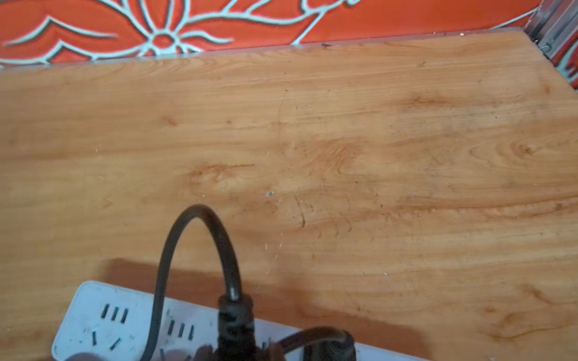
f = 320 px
If I'm looking through this camera, how far away is the black plug at 234,322? Tell me briefly. -> 3.5 in.
How much further from the lens than pixel 149,105 is pixel 323,5? Tell me briefly. -> 3.0 in behind.
Could you estimate how far pixel 32,83 is from the camera? Tell me briefly. -> About 12.1 in.
Depth-wise, how much farther is pixel 534,223 than pixel 513,310? Answer in a sentence. -> My estimate is 1.5 in.
